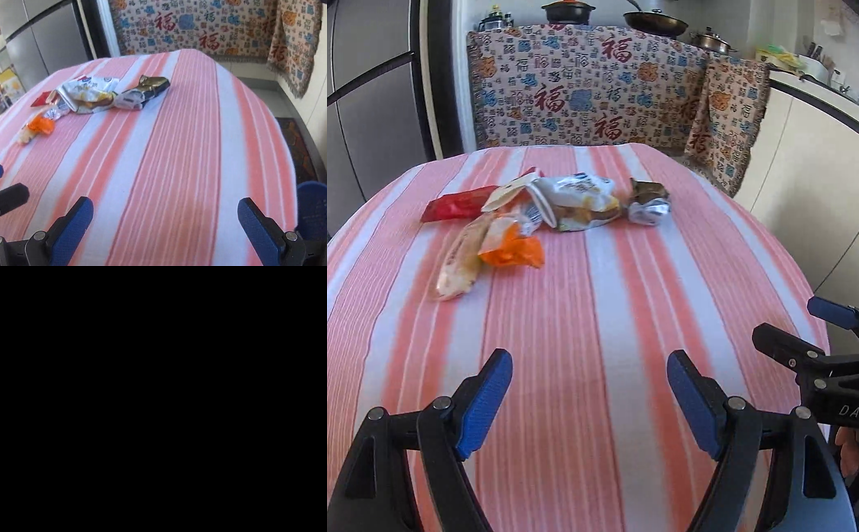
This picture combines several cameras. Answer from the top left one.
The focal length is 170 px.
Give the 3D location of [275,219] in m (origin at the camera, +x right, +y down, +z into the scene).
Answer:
(0.095, 0.070, 0.110)

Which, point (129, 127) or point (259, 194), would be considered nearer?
point (259, 194)

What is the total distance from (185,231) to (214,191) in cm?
4.3

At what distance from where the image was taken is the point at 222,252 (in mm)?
102

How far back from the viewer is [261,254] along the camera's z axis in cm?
6.2

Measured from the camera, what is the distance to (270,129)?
0.182m

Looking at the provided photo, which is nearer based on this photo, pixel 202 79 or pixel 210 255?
pixel 210 255

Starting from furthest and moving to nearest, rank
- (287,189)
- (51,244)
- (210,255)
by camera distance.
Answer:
(287,189), (210,255), (51,244)

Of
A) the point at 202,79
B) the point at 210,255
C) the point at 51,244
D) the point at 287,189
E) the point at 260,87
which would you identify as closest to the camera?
the point at 51,244

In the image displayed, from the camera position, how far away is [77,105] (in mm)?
248

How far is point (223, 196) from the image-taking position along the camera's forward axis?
135 millimetres

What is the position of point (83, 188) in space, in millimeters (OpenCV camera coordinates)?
(-84, 57, 160)

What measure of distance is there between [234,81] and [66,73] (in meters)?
0.429

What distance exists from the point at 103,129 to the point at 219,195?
0.165 m

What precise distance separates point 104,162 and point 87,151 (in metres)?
0.031

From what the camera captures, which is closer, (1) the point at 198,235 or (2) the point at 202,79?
(1) the point at 198,235

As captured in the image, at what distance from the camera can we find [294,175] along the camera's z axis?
13.8cm

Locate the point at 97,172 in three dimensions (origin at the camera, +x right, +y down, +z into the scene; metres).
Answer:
(-0.071, 0.041, 0.174)

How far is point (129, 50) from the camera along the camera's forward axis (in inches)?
37.92

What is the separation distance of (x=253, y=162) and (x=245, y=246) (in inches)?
3.25

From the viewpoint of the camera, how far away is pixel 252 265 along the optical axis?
0.088m

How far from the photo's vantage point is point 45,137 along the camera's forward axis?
0.230 m

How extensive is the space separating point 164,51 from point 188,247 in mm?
1020
